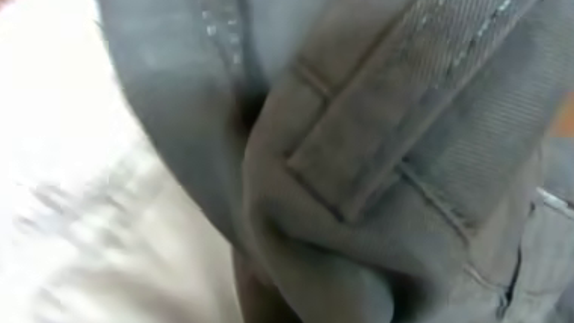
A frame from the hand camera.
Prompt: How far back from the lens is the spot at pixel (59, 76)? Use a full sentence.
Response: The z-distance from the camera to the spot at pixel (59, 76) is 32.3 centimeters.

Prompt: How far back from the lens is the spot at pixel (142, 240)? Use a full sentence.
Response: The z-distance from the camera to the spot at pixel (142, 240) is 28.7 centimeters.

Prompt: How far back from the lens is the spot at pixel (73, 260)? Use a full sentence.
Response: The z-distance from the camera to the spot at pixel (73, 260) is 28.8 centimeters.

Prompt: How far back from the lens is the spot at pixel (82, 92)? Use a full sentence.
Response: The z-distance from the camera to the spot at pixel (82, 92) is 31.8 centimeters.

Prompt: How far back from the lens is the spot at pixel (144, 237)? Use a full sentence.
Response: The z-distance from the camera to the spot at pixel (144, 237) is 28.8 centimeters.

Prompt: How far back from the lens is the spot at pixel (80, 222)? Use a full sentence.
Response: The z-distance from the camera to the spot at pixel (80, 222) is 29.4 centimeters.

